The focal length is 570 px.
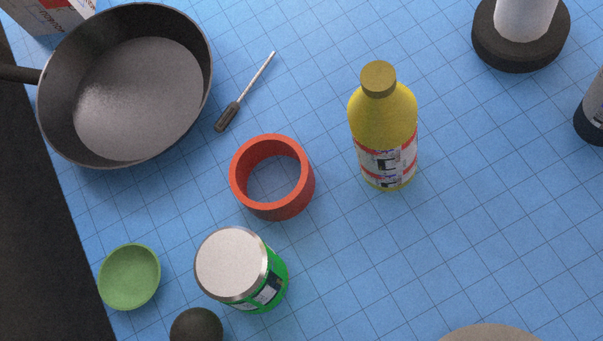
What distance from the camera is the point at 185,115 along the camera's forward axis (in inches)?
28.87

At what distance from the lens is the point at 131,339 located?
646mm

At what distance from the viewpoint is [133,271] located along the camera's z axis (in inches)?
26.41

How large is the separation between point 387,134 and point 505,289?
0.22m

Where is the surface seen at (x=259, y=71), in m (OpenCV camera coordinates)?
(-0.053, -0.127, 0.729)

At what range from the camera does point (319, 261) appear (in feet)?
2.09

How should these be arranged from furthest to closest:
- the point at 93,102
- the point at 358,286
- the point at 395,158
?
the point at 93,102 > the point at 358,286 > the point at 395,158

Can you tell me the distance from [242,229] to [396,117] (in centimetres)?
18.2

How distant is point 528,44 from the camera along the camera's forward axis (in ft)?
2.12

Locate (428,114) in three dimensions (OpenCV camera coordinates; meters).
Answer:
(0.151, -0.067, 0.677)

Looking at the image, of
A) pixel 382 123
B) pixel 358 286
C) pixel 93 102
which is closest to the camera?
pixel 382 123

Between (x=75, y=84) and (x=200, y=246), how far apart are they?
0.36 meters

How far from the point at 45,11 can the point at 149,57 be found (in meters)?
0.16

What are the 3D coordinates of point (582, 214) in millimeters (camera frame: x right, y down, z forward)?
(299, 46, 605)

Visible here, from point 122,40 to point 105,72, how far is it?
2.05 inches

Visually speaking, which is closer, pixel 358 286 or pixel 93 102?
pixel 358 286

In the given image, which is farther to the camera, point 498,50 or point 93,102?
point 93,102

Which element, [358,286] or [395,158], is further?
[358,286]

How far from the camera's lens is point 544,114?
25.63 inches

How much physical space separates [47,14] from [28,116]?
0.35m

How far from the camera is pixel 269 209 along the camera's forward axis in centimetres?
62.0

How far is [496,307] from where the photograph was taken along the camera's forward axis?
23.13 inches

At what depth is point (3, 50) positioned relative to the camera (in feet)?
3.71
